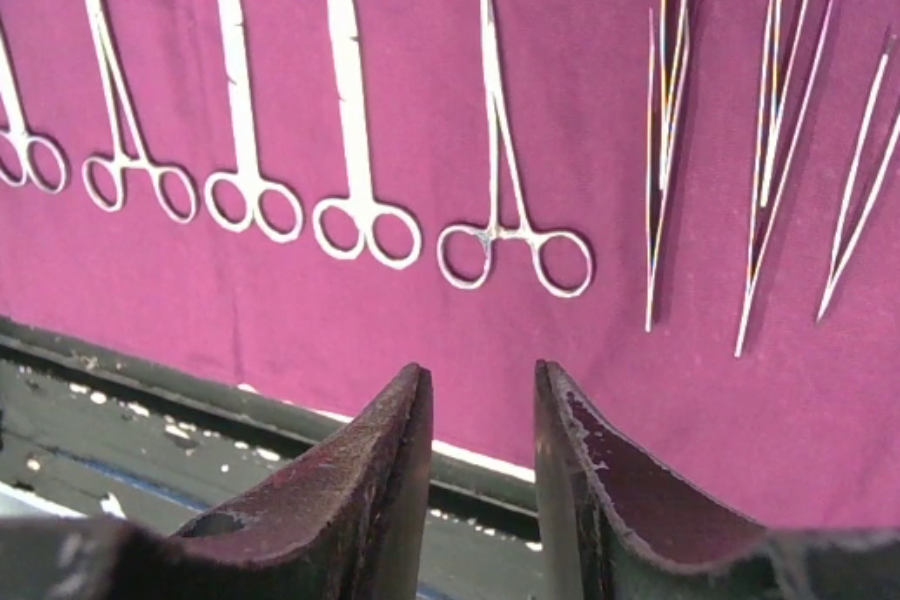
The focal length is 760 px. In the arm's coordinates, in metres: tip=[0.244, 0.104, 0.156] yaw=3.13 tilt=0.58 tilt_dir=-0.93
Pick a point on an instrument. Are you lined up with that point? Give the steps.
Instrument: pixel (488, 232)
Spot straight below the gripper: (635, 179)
Offset right in the picture ≈ -0.057 m
Offset up in the picture ≈ -0.029 m
Picture right, in the arm's axes = (cos(yaw), sin(yaw)) = (cos(3.13), sin(3.13)) = (-1.000, 0.012)
Picture up, in the arm's axes = (-sin(yaw), cos(yaw)) = (-0.012, -1.000)
Move = offset right × picture right + offset up × picture up = -0.057 × (-1.000, 0.012) + (-0.029) × (-0.012, -1.000) = (0.057, 0.028) m
New position = tip + move = (0.244, 0.104) + (0.057, 0.028) = (0.301, 0.132) m
Distance to move = √(0.057² + 0.028²) = 0.064 m
Lined up (within 0.02 m)? 0.064 ≥ 0.02, so no
